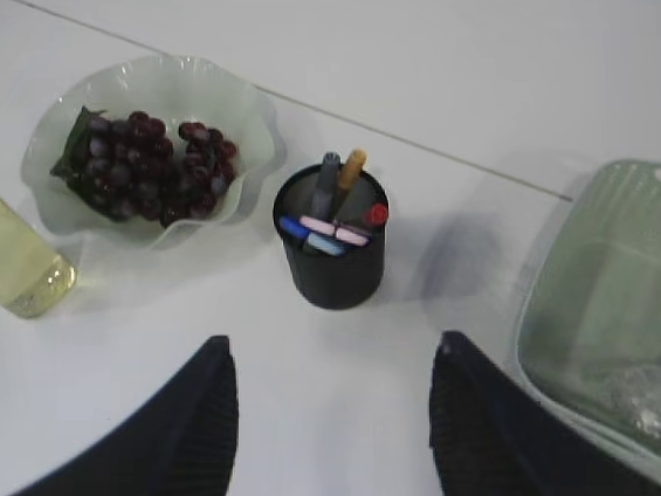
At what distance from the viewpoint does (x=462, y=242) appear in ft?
1.654

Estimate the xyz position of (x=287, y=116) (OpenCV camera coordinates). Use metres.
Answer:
(-0.045, -0.136, 0.590)

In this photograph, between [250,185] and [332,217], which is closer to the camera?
[332,217]

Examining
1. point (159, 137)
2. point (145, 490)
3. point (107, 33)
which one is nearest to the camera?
point (145, 490)

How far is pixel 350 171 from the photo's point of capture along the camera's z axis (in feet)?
1.330

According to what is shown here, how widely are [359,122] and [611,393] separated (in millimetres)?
331

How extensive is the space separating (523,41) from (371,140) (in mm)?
211

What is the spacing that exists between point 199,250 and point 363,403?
19.9cm

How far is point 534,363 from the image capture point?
1.452 feet

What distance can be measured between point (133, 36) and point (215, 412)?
0.659m

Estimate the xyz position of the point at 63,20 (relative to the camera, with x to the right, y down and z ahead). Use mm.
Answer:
(-318, -272, 686)

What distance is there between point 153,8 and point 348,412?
1.730 feet

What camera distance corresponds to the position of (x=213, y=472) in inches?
3.94

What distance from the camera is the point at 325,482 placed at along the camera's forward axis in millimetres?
424

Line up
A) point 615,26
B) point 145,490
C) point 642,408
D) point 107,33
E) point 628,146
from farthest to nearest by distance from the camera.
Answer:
point 107,33
point 615,26
point 628,146
point 642,408
point 145,490

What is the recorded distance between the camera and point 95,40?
26.16 inches

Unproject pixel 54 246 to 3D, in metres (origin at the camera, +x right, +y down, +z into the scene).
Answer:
(-0.253, -0.002, 0.533)

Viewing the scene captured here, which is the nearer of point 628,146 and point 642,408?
point 642,408

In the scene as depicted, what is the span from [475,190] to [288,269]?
188 millimetres

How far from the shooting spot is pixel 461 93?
58.8cm

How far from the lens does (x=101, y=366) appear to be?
0.477 meters

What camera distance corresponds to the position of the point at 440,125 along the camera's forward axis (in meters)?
0.569
